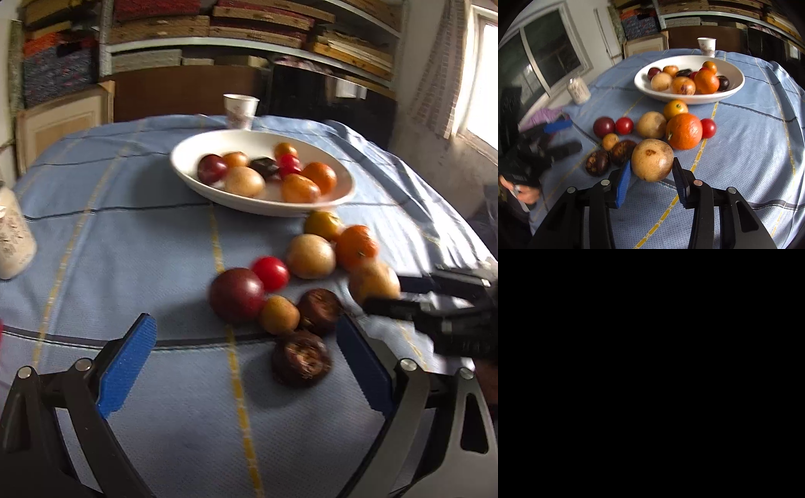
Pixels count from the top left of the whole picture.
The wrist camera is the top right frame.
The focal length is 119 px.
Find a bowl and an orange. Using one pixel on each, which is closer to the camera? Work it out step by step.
Bowl: at (734, 90), depth ≈ 14.9 cm
Orange: at (684, 131), depth ≈ 12.4 cm
Comparison: 12.4 < 14.9
Answer: orange
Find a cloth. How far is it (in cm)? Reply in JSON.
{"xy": [747, 145], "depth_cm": 12.5}
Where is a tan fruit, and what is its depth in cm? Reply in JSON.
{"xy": [652, 160], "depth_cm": 10.5}
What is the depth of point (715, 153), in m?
0.14
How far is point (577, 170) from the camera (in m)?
0.16
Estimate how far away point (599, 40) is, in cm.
104.1
